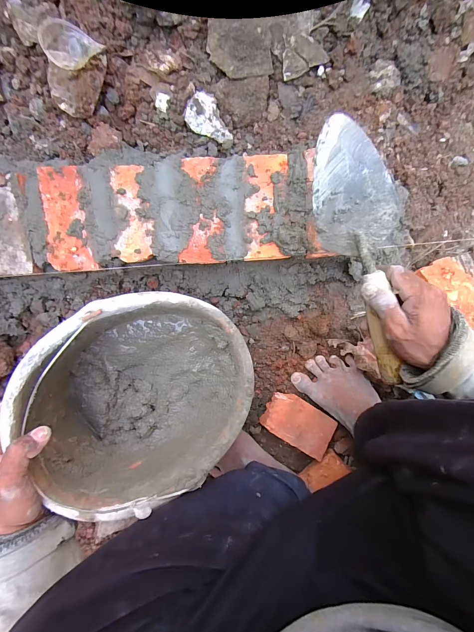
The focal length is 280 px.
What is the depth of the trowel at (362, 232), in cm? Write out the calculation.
Edges: (334, 114), (398, 383)
Physical size ≈ 32.9 cm
Size in the image = √((398 - 334)² + (383 - 114)²) = 277 px
Depth = focal length · physical size / size in the image = 280 · 32.9 / 277 = 33.3 cm
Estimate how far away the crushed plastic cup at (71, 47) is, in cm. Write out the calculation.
Edges: (38, 26), (88, 61)
Physical size ≈ 9.0 cm
Size in the image = √((88 - 38)² + (61 - 26)²) = 61 px
Depth = focal length · physical size / size in the image = 280 · 9.0 / 61 = 41.3 cm
